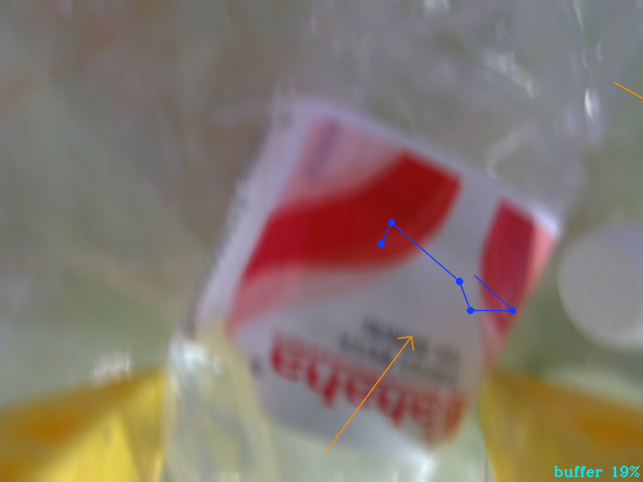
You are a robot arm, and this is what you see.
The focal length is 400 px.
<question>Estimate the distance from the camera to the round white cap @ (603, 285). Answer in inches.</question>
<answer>4.2</answer>
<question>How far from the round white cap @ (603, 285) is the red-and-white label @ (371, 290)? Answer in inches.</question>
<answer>3.5</answer>
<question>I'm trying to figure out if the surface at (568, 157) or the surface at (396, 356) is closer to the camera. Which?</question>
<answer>surface at (396, 356)</answer>
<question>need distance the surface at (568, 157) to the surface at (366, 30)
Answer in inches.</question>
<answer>3.2</answer>
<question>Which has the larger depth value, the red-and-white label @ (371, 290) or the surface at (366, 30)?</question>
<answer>surface at (366, 30)</answer>
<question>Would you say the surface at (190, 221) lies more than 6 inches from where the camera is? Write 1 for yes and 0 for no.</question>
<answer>0</answer>
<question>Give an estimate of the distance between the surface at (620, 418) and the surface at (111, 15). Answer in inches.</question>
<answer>5.7</answer>
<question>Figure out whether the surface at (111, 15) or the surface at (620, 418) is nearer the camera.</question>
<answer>surface at (620, 418)</answer>
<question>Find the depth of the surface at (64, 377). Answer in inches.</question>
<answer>4.5</answer>
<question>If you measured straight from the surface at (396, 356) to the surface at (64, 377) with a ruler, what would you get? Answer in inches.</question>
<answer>4.2</answer>
